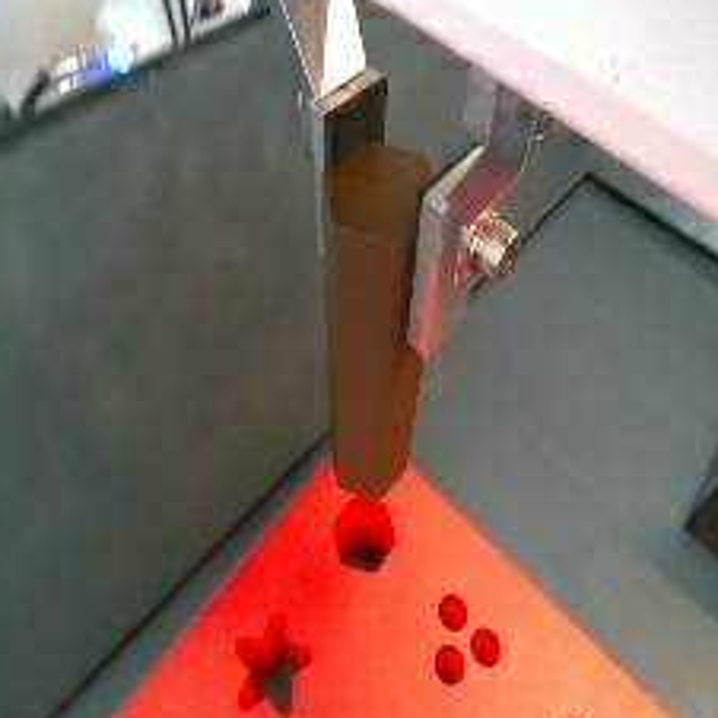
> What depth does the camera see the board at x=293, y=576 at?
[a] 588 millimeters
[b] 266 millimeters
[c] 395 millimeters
[b] 266 millimeters
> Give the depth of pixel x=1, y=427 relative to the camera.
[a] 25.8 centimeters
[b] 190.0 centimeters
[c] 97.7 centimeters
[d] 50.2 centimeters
[a] 25.8 centimeters
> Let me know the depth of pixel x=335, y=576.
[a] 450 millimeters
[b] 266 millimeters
[b] 266 millimeters
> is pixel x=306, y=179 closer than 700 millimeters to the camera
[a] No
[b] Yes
[b] Yes
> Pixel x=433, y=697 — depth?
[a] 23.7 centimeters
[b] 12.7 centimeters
[a] 23.7 centimeters
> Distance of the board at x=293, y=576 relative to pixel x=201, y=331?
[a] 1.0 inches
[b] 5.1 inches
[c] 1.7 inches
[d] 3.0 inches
[b] 5.1 inches
